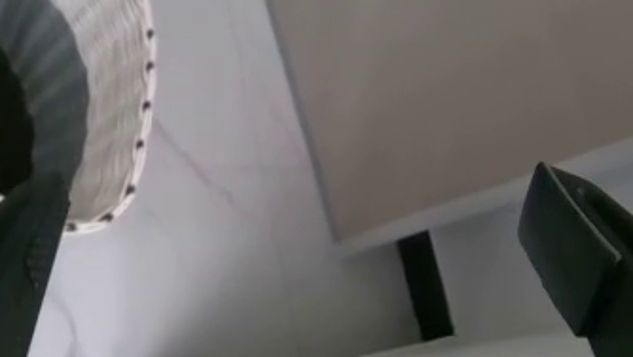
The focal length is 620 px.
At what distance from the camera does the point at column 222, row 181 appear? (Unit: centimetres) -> Roughly 120.0 centimeters.
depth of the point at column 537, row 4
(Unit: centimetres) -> Roughly 111.8 centimeters.
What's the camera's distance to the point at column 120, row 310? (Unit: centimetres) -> Roughly 96.5 centimeters.
